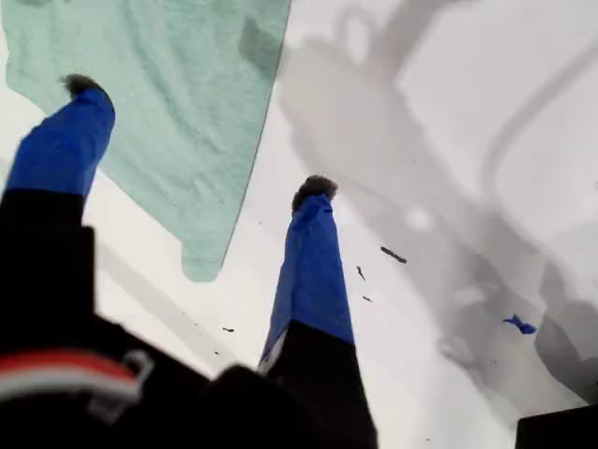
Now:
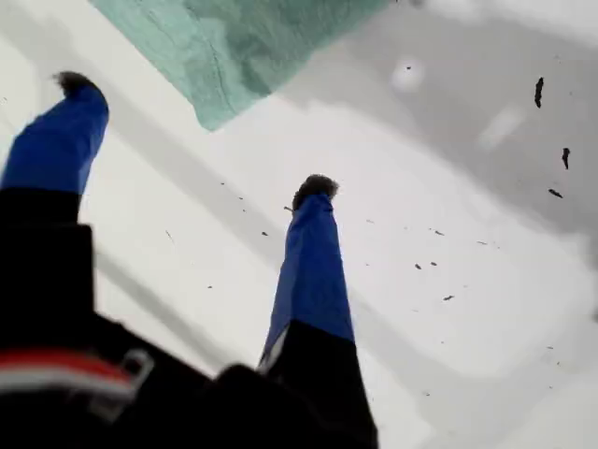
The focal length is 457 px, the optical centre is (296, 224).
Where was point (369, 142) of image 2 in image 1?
[255, 257]
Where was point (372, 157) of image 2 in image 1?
[259, 267]
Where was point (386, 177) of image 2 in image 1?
[271, 281]
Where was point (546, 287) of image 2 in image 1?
[400, 362]
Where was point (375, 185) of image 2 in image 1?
[267, 288]
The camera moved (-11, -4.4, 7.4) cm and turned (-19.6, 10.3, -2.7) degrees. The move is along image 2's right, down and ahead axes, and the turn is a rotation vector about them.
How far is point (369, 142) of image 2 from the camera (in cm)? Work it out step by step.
Match in image 1: (255, 257)
Lens distortion: small
Without the rotation = (255, 257) rotated by (19.6, -10.3, 2.7) degrees = (168, 91)
Shift in x = 168 − 369 = -201 px
Pixels from centre = 168 − 296 = -128 px
Depth = (focal length × move right − pixels from centre × move ahead) ÷ shift = (457 × (-11) − (-128) × 7.4) ÷ (-201) = (-5027 − (-947.2)) ÷ (-201) = -4079.8 ÷ (-201) = 20.3 cm
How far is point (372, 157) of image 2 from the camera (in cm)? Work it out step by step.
Match in image 1: (259, 267)
Lens distortion: small
Without the rotation = (259, 267) rotated by (19.6, -10.3, 2.7) degrees = (173, 103)
Shift in x = 173 − 372 = -199 px
Pixels from centre = 173 − 296 = -123 px
Depth = (focal length × move right − pixels from centre × move ahead) ÷ shift = (457 × (-11) − (-123) × 7.4) ÷ (-199) = (-5027 − (-910.2)) ÷ (-199) = -4116.8 ÷ (-199) = 20.7 cm
